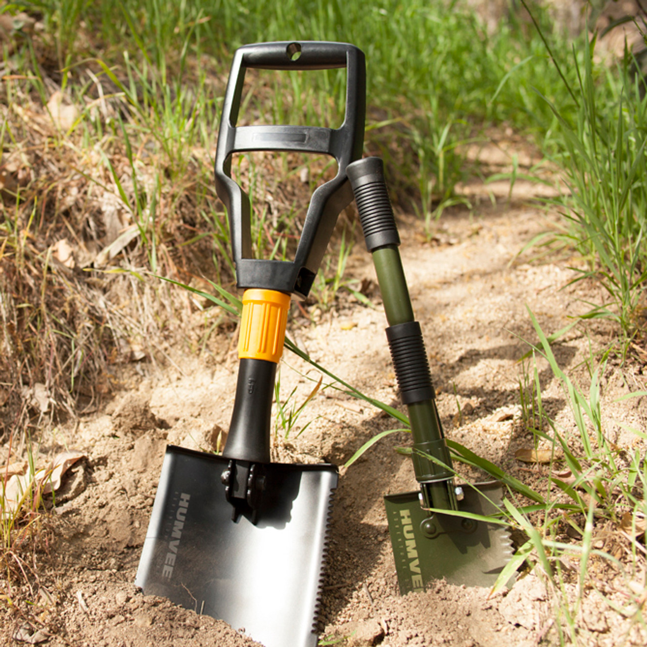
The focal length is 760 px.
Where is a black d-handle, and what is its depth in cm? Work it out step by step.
Position in the image: (294, 141)
Edge pixels: (273, 289), (306, 41)
Size in the image = √((306 - 273)² + (289 - 41)²) = 250 px
Real size ≈ 24.3 cm
Distance from the camera = focal length × real size / size in the image = 760 × 24.3 / 250 = 73.9 cm
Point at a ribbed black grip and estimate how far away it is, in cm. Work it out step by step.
Position in the image: (373, 202)
Edge pixels: (362, 159), (383, 246)
Size in the image = √((383 - 362)² + (246 - 159)²) = 89 px
Real size ≈ 8.3 cm
Distance from the camera = focal length × real size / size in the image = 760 × 8.3 / 89 = 70.9 cm
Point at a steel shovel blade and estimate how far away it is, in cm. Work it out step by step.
Position in the image: (448, 541)
Edge pixels: (390, 542), (508, 538)
Size in the image = √((508 - 390)² + (542 - 538)²) = 118 px
Real size ≈ 10.6 cm
Distance from the camera = focal length × real size / size in the image = 760 × 10.6 / 118 = 68.3 cm
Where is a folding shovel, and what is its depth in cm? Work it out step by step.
Position in the image: (437, 500)
Edge pixels: (363, 160), (457, 581)
Size in the image = √((457 - 363)² + (581 - 160)²) = 431 px
Real size ≈ 39.1 cm
Distance from the camera = focal length × real size / size in the image = 760 × 39.1 / 431 = 68.9 cm
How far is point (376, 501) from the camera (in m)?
0.759
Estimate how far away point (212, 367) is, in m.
0.925
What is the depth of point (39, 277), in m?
0.911
